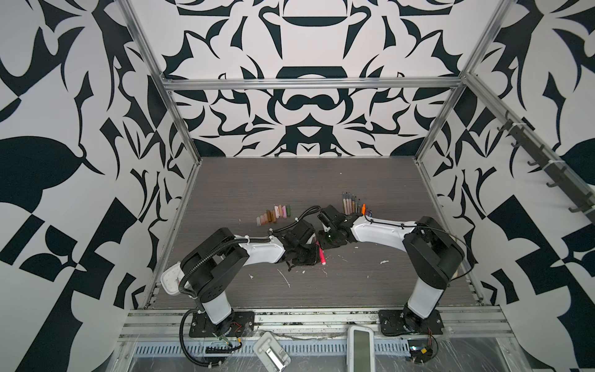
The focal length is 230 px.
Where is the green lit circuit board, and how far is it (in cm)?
(420, 351), 71.1 cm
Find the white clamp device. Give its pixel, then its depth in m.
(266, 344), 0.699 m
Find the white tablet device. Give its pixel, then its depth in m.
(361, 339), 0.688 m
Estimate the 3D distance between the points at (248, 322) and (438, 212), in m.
0.922
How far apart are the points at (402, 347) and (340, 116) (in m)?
0.904
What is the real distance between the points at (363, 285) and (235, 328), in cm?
44.5
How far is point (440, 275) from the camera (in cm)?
46.8
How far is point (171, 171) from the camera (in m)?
1.054
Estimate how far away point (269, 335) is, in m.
0.721
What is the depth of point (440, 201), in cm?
111.6
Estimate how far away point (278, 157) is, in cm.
127.2
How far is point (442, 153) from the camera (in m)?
1.096
